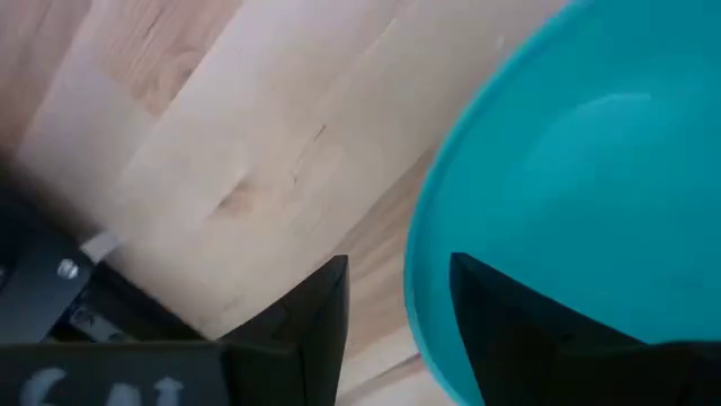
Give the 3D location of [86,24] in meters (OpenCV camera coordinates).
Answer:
(-0.117, -0.077, 0.152)

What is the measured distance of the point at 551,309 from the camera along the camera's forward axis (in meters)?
0.07

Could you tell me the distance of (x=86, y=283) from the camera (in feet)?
0.63

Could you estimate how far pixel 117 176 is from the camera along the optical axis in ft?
0.61

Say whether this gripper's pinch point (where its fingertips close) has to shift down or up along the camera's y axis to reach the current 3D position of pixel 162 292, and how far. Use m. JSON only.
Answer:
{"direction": "down", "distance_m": 0.033}

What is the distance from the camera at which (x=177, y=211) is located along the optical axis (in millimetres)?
190

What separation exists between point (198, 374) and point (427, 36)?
13.4cm

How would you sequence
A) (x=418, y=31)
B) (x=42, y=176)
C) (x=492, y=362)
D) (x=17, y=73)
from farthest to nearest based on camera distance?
1. (x=42, y=176)
2. (x=17, y=73)
3. (x=418, y=31)
4. (x=492, y=362)

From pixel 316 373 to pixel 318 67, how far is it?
0.388ft

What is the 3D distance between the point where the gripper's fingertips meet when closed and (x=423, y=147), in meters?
0.07

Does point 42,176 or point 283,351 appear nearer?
point 283,351

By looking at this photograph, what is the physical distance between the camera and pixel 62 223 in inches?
8.05

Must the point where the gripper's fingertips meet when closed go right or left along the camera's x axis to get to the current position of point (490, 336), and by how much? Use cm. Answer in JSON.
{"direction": "right", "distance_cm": 1.7}

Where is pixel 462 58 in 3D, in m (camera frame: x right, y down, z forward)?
(0.037, -0.056, 0.137)

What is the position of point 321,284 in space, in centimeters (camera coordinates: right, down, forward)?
(-1.0, 1.8, 8.2)

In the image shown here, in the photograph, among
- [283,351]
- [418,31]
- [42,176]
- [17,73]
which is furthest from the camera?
[42,176]

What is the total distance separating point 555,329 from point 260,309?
0.18m

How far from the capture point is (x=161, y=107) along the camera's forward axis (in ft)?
0.54

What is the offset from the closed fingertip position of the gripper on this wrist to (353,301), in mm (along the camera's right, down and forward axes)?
(-16, 33, 93)

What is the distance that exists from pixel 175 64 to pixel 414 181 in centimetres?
11.4

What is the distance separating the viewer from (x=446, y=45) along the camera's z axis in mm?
136

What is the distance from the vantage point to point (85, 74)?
16.2 centimetres

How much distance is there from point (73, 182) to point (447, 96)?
7.67 inches

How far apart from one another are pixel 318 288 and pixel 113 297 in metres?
0.18

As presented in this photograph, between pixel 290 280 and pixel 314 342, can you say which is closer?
pixel 314 342

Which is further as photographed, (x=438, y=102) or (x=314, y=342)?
(x=438, y=102)

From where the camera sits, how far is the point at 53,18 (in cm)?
15.2
